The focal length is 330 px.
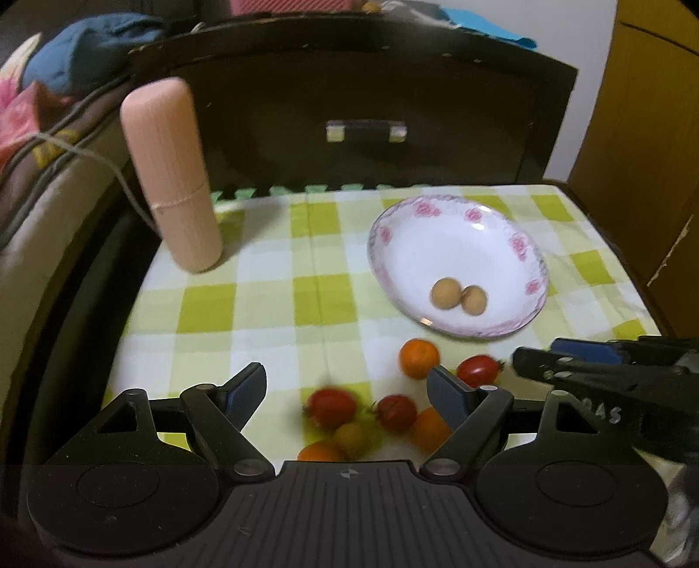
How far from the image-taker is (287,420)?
0.745 ft

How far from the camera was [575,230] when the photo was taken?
366 millimetres

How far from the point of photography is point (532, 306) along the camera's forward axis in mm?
264

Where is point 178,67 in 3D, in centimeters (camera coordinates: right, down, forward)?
(-18.8, -25.2, 25.9)

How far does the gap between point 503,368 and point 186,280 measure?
1.032ft

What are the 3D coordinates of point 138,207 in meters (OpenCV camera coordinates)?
(-0.235, -0.098, 0.300)

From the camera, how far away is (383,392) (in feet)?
0.806

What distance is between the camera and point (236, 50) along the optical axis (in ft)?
0.844

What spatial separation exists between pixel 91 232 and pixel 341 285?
0.879 feet

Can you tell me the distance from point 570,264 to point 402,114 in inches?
10.76

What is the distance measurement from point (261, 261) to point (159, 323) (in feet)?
0.396

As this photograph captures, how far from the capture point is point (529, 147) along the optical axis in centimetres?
36.7

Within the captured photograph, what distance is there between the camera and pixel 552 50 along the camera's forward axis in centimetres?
53.7

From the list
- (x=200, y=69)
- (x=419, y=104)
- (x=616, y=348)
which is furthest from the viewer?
(x=419, y=104)

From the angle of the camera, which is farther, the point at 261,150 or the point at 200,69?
the point at 261,150

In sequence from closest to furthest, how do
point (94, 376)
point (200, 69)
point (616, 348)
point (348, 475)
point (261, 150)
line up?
point (348, 475) < point (616, 348) < point (94, 376) < point (200, 69) < point (261, 150)

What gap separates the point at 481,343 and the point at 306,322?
15.8cm

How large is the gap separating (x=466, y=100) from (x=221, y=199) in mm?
335

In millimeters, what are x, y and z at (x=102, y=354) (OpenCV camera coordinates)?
(-229, 55, 235)

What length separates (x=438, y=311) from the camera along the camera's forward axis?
285 millimetres

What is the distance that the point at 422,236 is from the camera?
34.1 cm

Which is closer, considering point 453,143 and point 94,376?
point 94,376

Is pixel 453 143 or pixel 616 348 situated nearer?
pixel 616 348
